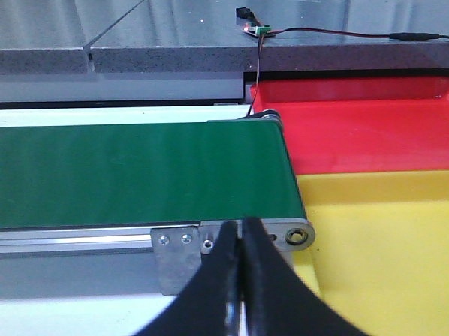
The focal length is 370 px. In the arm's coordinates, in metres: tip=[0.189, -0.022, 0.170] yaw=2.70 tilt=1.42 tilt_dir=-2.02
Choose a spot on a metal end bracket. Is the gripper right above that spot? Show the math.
Metal end bracket: pixel (179, 257)
Going straight down, the gripper lands: below the image
Offset right in the image: about -0.045 m
Offset up in the image: about 0.107 m
Image right, in the arm's axes = (cos(yaw), sin(yaw)) = (cos(2.70), sin(2.70)) = (-0.904, 0.427)
Image up, in the arm's axes = (-sin(yaw), cos(yaw)) = (-0.427, -0.904)
Move = offset right * image right + offset up * image up = -0.045 * (-0.904, 0.427) + 0.107 * (-0.427, -0.904) = (-0.005, -0.116) m
New position = tip + move = (0.189, -0.022) + (-0.005, -0.116) = (0.184, -0.138) m
Distance to move = sqrt((-0.005)^2 + (-0.116)^2) = 0.116 m
Lined up (within 0.02 m)? 0.116 >= 0.02, so no
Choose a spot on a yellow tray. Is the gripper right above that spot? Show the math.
Yellow tray: pixel (398, 261)
Going straight down, the gripper lands: below the image
Offset right in the image: about 0.131 m
Offset up in the image: about 0.139 m
Image right, in the arm's axes = (cos(yaw), sin(yaw)) = (cos(2.70), sin(2.70)) = (-0.904, 0.427)
Image up, in the arm's axes = (-sin(yaw), cos(yaw)) = (-0.427, -0.904)
Move = offset right * image right + offset up * image up = 0.131 * (-0.904, 0.427) + 0.139 * (-0.427, -0.904) = (-0.178, -0.070) m
New position = tip + move = (0.189, -0.022) + (-0.178, -0.070) = (0.011, -0.092) m
Distance to move = sqrt((-0.178)^2 + (-0.070)^2) = 0.191 m
Lined up (within 0.02 m)? 0.191 >= 0.02, so no
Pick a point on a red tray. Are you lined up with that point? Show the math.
Red tray: pixel (376, 129)
Going straight down, the gripper lands: below the image
Offset right in the image: about 0.187 m
Offset up in the image: about 0.372 m
Image right, in the arm's axes = (cos(yaw), sin(yaw)) = (cos(2.70), sin(2.70)) = (-0.904, 0.427)
Image up, in the arm's axes = (-sin(yaw), cos(yaw)) = (-0.427, -0.904)
Move = offset right * image right + offset up * image up = 0.187 * (-0.904, 0.427) + 0.372 * (-0.427, -0.904) = (-0.328, -0.256) m
New position = tip + move = (0.189, -0.022) + (-0.328, -0.256) = (-0.139, -0.278) m
Distance to move = sqrt((-0.328)^2 + (-0.256)^2) = 0.416 m
Lined up (within 0.02 m)? 0.416 >= 0.02, so no
